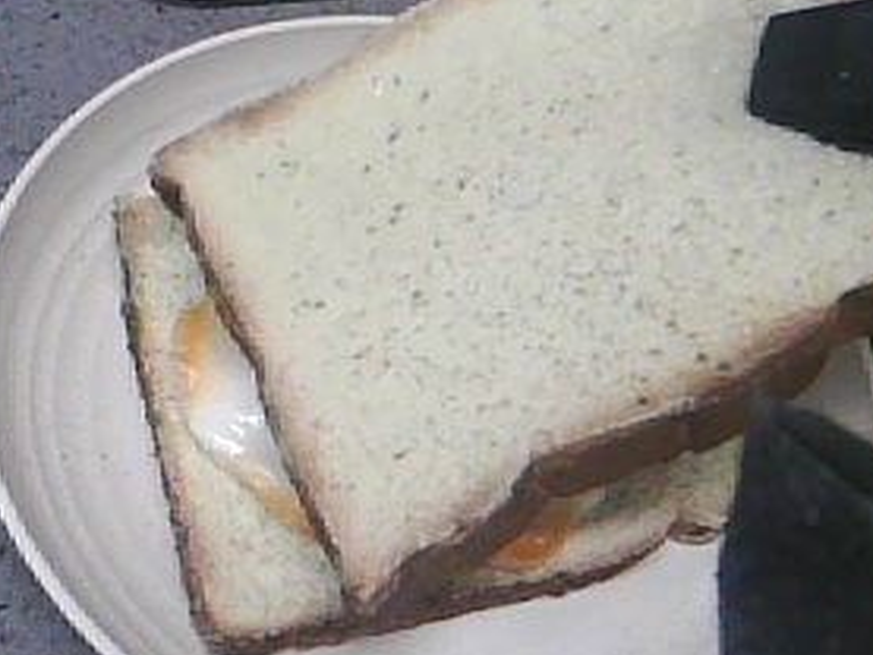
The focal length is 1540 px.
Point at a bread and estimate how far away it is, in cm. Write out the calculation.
Position in the image: (512, 253)
Edges: (432, 1), (684, 452)
Size in pixels = sqrt((684 - 432)^2 + (452 - 1)^2) = 517 px
Real size ≈ 10.7 cm
Depth = focal length * real size / size in pixels = 1540 * 10.7 / 517 = 31.9 cm
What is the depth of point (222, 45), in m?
0.383
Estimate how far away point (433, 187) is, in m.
0.309
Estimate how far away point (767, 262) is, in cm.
28.2
